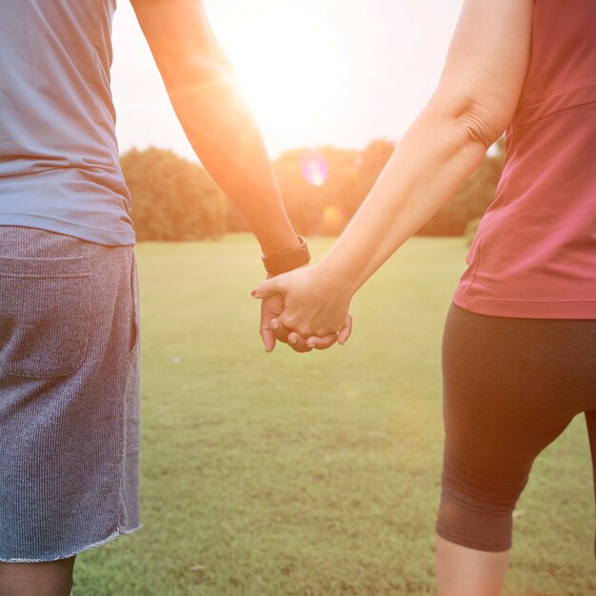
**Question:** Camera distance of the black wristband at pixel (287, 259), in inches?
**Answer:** 54.5

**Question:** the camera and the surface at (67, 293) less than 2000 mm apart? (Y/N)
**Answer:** Y.

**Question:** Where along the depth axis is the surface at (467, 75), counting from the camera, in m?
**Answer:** 1.176

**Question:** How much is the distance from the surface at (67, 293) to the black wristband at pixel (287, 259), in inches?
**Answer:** 14.4

